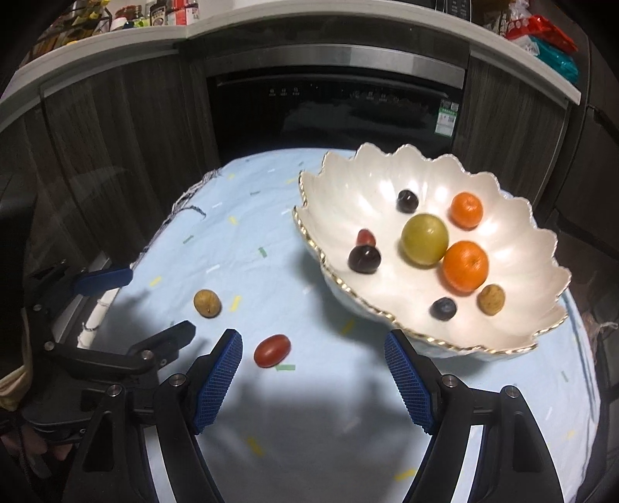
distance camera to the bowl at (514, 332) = 5.1 inches
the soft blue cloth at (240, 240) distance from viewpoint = 9.7 inches
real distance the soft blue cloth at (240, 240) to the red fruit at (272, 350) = 5.3 inches
